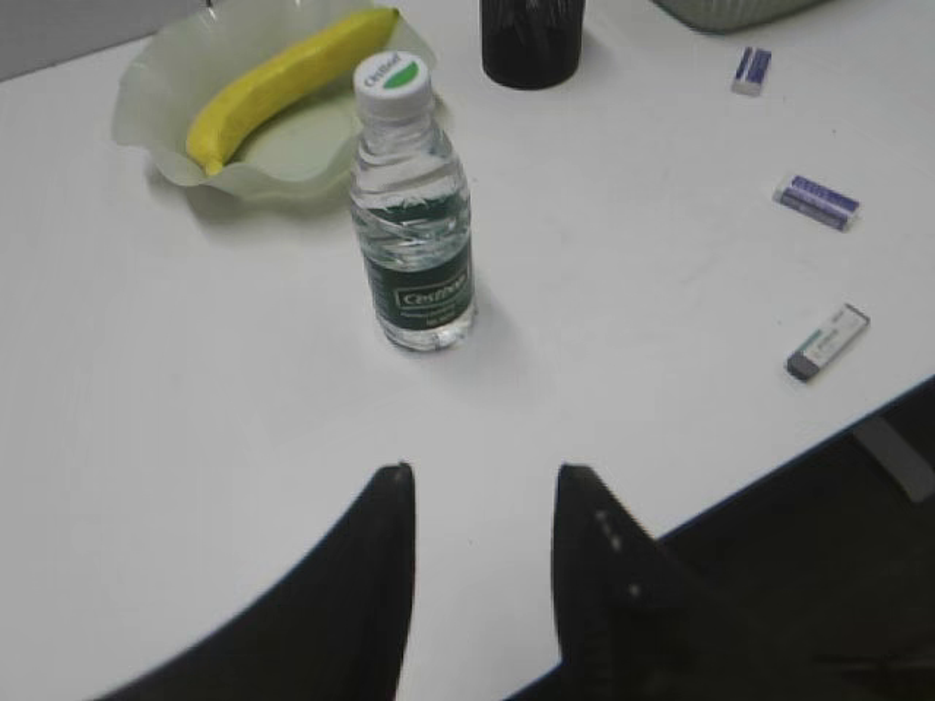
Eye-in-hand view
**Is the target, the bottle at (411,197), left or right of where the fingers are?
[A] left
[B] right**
[A] left

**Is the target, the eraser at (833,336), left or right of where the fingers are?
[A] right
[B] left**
[A] right

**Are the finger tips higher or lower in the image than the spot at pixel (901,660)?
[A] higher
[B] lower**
[A] higher

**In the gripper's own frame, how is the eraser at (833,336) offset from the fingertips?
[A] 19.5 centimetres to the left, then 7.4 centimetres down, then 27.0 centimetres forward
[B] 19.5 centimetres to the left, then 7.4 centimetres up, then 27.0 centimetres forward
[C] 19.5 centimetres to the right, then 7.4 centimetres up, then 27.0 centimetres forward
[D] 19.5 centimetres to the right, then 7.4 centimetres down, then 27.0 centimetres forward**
[D] 19.5 centimetres to the right, then 7.4 centimetres down, then 27.0 centimetres forward

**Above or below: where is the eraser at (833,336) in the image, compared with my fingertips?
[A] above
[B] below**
[A] above

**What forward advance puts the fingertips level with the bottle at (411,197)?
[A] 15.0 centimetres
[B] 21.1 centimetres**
[B] 21.1 centimetres

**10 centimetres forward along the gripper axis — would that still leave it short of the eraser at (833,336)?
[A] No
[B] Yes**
[B] Yes

